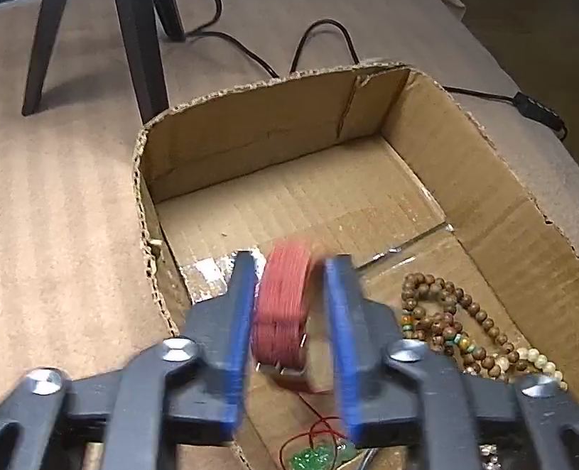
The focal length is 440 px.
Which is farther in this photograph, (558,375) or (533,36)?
(533,36)

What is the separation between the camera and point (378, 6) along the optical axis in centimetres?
37.0

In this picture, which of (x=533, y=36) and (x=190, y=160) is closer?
(x=190, y=160)

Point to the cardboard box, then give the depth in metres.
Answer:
[437, 141], 0.244 metres

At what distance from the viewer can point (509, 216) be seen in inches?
8.59

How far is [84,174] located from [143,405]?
0.20 metres

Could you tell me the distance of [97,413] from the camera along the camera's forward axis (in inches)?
2.75

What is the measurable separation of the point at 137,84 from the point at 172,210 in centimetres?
6.9

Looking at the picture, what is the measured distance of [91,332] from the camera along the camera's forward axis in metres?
0.20

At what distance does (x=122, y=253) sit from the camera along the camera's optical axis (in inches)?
8.67

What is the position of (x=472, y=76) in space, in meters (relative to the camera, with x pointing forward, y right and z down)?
(0.346, 0.164, -0.135)

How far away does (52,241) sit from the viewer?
21.4 cm

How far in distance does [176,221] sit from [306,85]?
0.323 feet

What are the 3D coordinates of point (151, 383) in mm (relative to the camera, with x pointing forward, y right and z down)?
(74, -25, 28)

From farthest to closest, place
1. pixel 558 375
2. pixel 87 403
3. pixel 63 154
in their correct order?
pixel 63 154 → pixel 558 375 → pixel 87 403

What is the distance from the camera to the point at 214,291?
0.696 feet

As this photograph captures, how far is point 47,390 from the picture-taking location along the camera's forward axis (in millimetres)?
69

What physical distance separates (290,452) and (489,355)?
11.6 centimetres
